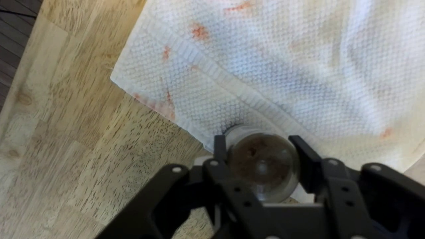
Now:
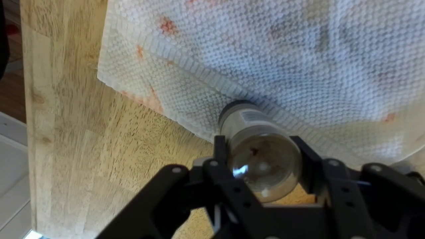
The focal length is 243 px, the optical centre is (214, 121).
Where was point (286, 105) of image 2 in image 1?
[299, 116]
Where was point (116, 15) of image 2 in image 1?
[150, 16]
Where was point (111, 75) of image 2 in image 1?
[127, 76]
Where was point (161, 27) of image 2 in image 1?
[193, 31]
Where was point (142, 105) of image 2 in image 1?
[151, 111]
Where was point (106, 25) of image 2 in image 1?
[136, 24]
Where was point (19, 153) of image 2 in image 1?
out of view
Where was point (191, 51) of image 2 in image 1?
[217, 57]
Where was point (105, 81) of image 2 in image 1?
[117, 82]
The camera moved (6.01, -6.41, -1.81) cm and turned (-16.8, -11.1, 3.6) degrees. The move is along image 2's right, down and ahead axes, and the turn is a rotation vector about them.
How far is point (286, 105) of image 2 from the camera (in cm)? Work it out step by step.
Same point in image 1: (299, 116)
Lens distortion: small
Without the rotation = (299, 116) rotated by (16.8, 11.1, -3.6) degrees = (361, 30)
Disparity in x = 361 - 286 = 75 px
Pixels from centre = 361 - 214 = 147 px
Depth = (focal length * move right - pixels from centre * move ahead) / disparity = (243 * 6.01 - 147 * (-1.81)) / 75 = (1460.43 - (-266.07)) / 75 = 1726.5 / 75 = 23.0 cm
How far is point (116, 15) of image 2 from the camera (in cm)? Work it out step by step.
Same point in image 1: (150, 16)
Lens distortion: small
Without the rotation = (150, 16) rotated by (16.8, 11.1, -3.6) degrees = (182, -74)
Disparity in y = -74 - 15 = -89 px
Pixels from centre = -74 - 121 = -195 px
Depth = (focal length * move down - pixels from centre * move ahead) / disparity = (243 * (-6.41) - (-195) * (-1.81)) / (-89) = (-1557.63 - 352.95) / (-89) = -1910.58 / (-89) = 21.5 cm
